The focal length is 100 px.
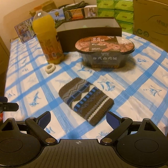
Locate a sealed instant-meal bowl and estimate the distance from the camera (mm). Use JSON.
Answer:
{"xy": [105, 51], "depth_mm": 279}

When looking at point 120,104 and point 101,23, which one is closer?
point 120,104

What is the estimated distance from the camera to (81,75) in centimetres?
34.5

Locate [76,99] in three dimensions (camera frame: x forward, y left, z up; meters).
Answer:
(0.260, 0.020, -0.043)

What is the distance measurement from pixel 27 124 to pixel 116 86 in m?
0.268

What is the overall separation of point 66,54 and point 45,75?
0.515 ft

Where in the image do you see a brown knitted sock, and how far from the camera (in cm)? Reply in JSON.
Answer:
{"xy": [85, 99], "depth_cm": 25.4}

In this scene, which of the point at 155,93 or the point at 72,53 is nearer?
the point at 155,93

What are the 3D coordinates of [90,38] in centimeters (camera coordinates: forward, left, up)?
(35.3, -2.7, 18.1)

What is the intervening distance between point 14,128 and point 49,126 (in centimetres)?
19.9

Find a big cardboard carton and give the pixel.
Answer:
[159, 25]

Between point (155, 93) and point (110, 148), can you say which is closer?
point (110, 148)

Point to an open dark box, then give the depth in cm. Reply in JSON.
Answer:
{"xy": [89, 29], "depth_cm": 36.3}

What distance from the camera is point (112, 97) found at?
0.269 meters

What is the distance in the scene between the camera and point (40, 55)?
1.672ft

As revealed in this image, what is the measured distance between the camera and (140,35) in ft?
1.631

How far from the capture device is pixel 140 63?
1.128 ft

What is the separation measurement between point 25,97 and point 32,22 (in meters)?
0.859

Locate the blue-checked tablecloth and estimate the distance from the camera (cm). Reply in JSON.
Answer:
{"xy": [137, 93], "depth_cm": 26.3}

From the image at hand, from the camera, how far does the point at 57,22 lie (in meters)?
0.821

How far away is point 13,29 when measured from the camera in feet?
3.743

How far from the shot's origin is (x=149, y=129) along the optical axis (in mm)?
68
